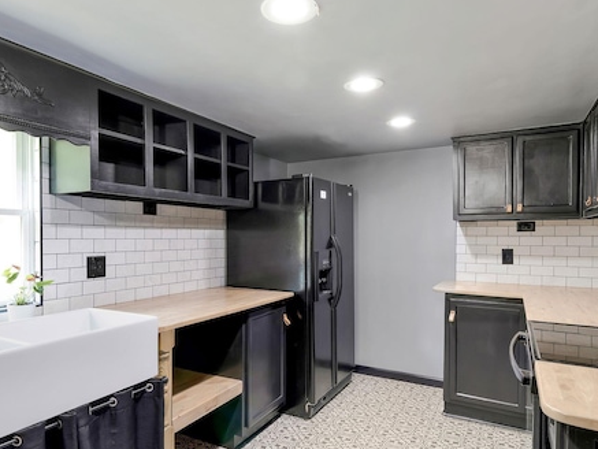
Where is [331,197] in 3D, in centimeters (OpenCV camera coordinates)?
(25, -21, 344)

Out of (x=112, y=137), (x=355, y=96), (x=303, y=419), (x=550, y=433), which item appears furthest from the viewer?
(x=303, y=419)

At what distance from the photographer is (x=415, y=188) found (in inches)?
159

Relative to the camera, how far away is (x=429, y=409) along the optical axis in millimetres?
3305

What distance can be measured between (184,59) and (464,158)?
2.43m

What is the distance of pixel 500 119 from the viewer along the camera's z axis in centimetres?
305

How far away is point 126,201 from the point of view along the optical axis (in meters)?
2.53

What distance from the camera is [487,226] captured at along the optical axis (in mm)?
3700

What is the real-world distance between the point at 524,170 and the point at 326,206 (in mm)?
1468

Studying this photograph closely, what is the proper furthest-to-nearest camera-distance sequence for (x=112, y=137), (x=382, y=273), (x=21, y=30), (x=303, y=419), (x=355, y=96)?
(x=382, y=273)
(x=303, y=419)
(x=355, y=96)
(x=112, y=137)
(x=21, y=30)

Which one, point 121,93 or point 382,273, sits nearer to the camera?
point 121,93

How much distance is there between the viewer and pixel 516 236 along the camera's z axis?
360cm

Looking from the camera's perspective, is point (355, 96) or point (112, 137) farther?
point (355, 96)

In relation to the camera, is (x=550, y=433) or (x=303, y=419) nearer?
(x=550, y=433)

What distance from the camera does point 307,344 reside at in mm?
3112

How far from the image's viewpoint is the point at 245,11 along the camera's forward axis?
153cm

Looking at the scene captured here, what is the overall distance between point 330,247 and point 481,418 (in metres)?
1.65

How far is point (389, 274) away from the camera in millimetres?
4131

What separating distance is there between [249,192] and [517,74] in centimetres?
182

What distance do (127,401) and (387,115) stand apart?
7.56 feet

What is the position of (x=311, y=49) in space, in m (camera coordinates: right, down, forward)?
(0.04, -0.75, 1.86)

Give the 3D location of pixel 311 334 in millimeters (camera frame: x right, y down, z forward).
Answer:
(83, 828, 3127)

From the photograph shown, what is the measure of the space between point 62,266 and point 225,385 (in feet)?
3.81
